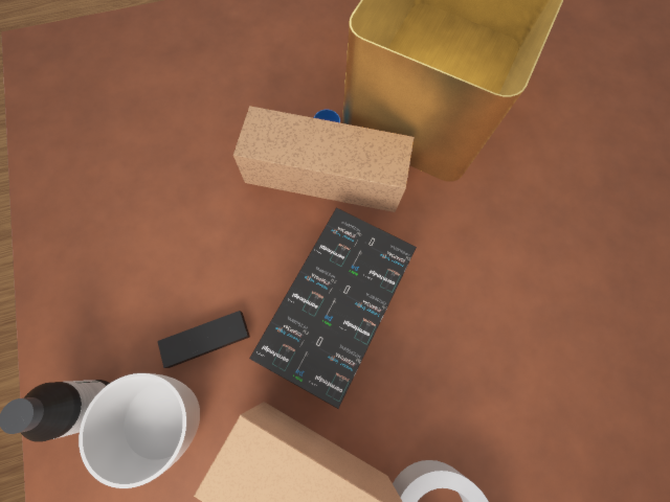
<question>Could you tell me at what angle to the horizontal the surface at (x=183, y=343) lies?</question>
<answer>~0 deg</answer>
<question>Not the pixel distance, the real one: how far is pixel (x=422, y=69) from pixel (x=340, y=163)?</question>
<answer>~143 mm</answer>
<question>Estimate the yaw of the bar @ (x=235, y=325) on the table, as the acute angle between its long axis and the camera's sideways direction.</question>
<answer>~21 deg</answer>
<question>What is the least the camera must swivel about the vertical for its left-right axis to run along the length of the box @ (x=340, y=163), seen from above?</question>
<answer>~12 deg</answer>
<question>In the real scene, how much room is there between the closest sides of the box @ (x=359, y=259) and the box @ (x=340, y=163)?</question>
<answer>~37 mm</answer>
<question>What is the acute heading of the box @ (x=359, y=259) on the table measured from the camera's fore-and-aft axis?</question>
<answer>~23 deg</answer>
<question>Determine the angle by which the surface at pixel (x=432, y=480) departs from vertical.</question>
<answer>~90 deg</answer>
